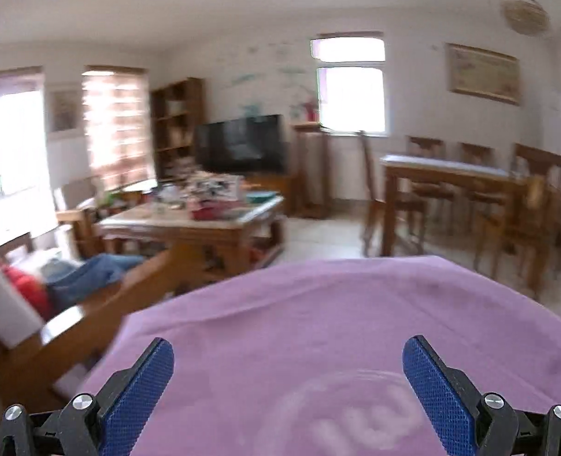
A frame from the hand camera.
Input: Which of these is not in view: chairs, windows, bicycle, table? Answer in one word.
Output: Bicycle
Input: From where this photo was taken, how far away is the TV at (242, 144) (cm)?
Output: 354.7 cm
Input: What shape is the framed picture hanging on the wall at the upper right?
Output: The framed picture is rectangular.
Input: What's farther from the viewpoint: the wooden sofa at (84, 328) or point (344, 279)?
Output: The wooden sofa at (84, 328)
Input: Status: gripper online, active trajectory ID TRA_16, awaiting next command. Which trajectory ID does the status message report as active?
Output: The active trajectory ID is TRA_16.
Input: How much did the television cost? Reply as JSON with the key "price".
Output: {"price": "can't tell from the photo"}
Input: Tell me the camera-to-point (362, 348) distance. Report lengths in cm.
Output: 25.0 cm
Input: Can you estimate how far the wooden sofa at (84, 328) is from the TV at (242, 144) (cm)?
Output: 325.2 cm
